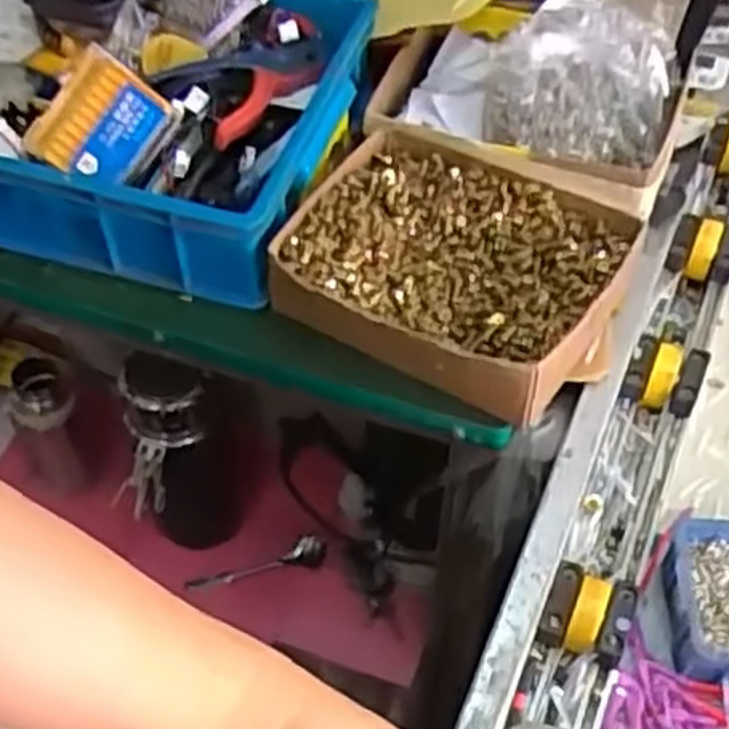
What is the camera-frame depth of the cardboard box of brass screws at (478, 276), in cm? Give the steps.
Edges: (274, 238), (602, 368)
Physical size parallel to the image plane ~ 24.5 cm
Apparent size = sqrt((602 - 274)**2 + (368 - 238)**2) = 353 px
Focal length ~ 970 px
Depth = focal length * physical size / apparent size = 970 * 24.5 / 353 = 67.3 cm
